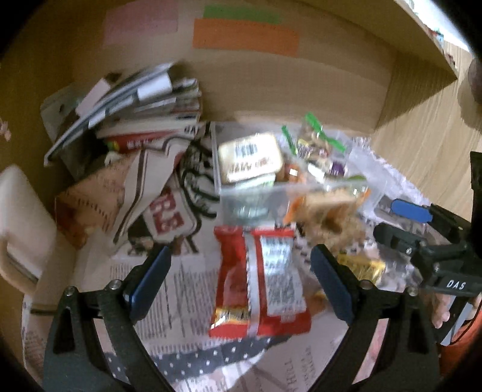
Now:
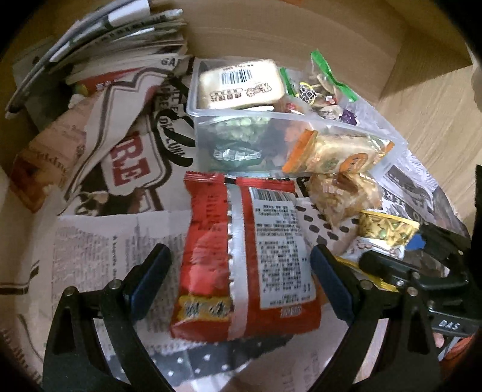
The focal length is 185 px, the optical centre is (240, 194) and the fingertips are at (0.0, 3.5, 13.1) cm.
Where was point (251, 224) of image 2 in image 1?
[261, 261]
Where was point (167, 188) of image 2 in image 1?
[200, 237]
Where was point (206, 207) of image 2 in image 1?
[231, 251]
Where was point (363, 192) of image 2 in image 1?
[346, 232]
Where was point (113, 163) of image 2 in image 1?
[153, 216]
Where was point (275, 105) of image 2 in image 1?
[277, 173]
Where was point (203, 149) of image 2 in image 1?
[226, 209]
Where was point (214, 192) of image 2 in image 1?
[236, 241]
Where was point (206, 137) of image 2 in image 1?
[227, 202]
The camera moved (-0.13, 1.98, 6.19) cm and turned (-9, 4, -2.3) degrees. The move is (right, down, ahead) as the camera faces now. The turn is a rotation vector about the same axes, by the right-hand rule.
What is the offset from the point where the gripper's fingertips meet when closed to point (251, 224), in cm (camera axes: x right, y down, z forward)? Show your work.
In image 1: (261, 261)
Lens distortion: small
Without the rotation = (261, 261) rotated by (9, -4, 2.3) degrees = (245, 230)
Parallax in x = 245 - 251 = -6 px, too small to triangulate
Depth by eye: about 11.1 cm
Right of the camera = (x - centre x) * depth / focal length = (251 - 240) * 11.1 / 185 = 0.7 cm
Down from the camera = (y - centre y) * depth / focal length = (224 - 194) * 11.1 / 185 = 1.8 cm
From the fingertips = (right, down, depth) - fingertips = (0.7, 1.8, 11.1) - (0.0, 3.5, 13.1) = (0.7, -1.7, -2.0) cm
Between the fingers? no
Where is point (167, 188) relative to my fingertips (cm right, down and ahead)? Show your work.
In image 1: (200, 237)
Lens distortion: too large to triangulate
Depth by eye: about 15.0 cm
Right of the camera: about -6.3 cm
Down from the camera: about -0.5 cm
From the fingertips = (right, down, depth) - fingertips = (-6.3, -0.5, 15.0) - (0.0, 3.5, 13.1) = (-6.3, -4.0, 1.9) cm
Between the fingers? no
